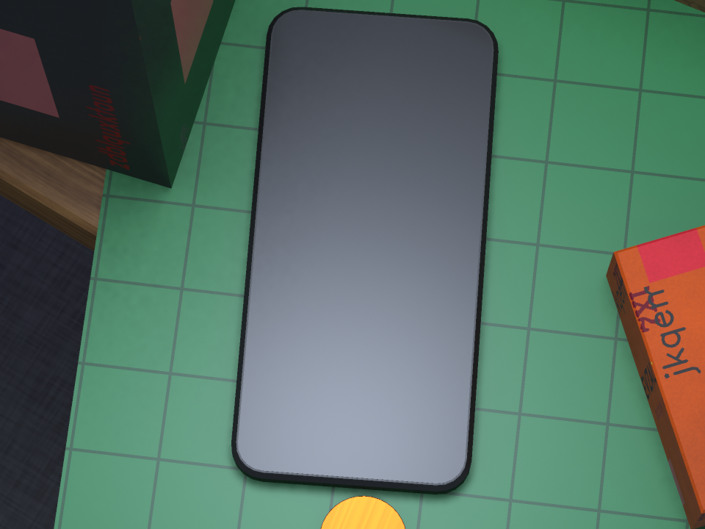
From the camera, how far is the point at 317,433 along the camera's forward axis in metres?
0.855

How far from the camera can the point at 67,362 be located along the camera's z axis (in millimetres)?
1595

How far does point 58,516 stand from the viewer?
2.813 feet

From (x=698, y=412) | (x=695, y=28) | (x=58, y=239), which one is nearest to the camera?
(x=698, y=412)

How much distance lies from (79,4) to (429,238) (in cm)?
17.1

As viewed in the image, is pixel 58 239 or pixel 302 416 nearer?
pixel 302 416

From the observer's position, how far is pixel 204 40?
2.818ft

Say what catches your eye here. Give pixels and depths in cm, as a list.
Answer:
- phone (366, 251): 86.9 cm

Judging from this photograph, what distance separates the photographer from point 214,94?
0.890 m

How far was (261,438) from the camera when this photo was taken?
85.5cm

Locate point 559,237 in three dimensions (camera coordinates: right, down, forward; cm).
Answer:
(6.2, -0.8, 87.9)

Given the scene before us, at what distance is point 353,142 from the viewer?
2.879 ft

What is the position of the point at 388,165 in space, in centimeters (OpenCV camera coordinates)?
(1.1, -2.9, 87.6)

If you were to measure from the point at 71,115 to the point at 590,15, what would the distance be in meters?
0.166

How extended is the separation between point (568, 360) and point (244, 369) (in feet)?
0.313

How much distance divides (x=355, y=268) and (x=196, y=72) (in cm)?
7.4

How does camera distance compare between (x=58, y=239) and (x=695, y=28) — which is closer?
(x=695, y=28)

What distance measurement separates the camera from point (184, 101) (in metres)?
0.857
